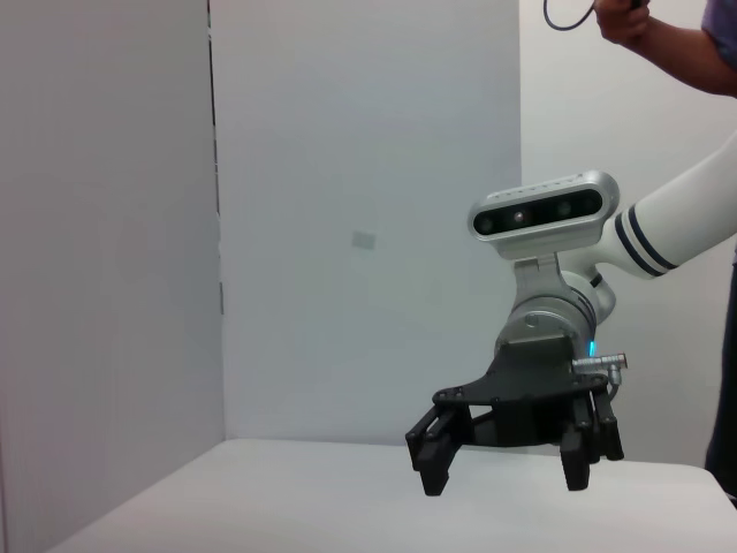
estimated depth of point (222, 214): 948 mm
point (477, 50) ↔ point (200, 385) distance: 553 mm
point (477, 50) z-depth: 887 mm
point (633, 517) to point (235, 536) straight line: 372 mm
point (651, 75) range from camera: 1349 mm
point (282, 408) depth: 968 mm
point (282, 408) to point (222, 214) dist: 278 mm
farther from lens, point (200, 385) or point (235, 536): point (200, 385)
